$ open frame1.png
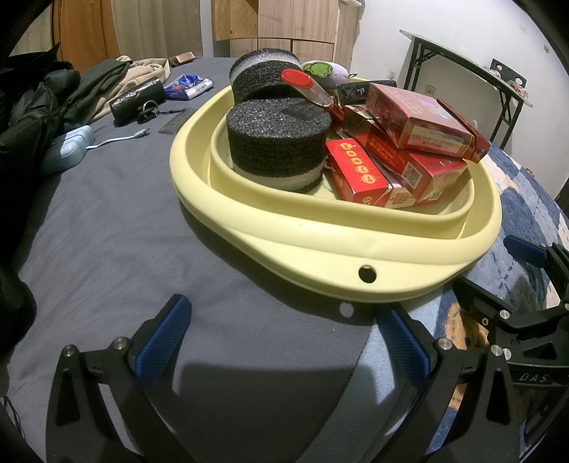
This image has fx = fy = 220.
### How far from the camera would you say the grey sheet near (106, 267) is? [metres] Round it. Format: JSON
{"estimate_m": 0.11}

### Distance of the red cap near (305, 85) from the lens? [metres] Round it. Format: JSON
{"estimate_m": 0.10}

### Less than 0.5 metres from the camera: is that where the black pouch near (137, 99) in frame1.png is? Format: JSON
{"estimate": true}

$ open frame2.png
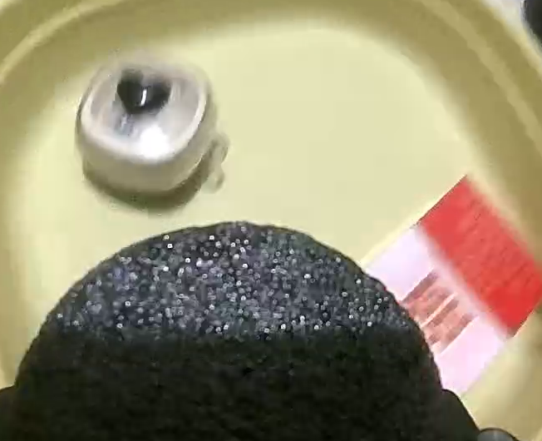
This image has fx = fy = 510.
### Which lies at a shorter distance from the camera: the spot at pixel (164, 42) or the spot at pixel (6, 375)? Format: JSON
{"estimate": "spot at pixel (6, 375)"}

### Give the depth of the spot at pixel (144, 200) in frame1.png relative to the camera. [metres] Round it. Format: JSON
{"estimate_m": 0.14}

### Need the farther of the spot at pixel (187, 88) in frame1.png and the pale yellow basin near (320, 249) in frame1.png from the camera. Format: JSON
{"estimate": "spot at pixel (187, 88) in frame1.png"}

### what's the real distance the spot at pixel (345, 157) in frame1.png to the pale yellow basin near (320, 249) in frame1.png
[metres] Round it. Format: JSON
{"estimate_m": 0.08}

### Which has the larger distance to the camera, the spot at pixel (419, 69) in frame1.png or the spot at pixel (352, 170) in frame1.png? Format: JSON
{"estimate": "spot at pixel (419, 69) in frame1.png"}

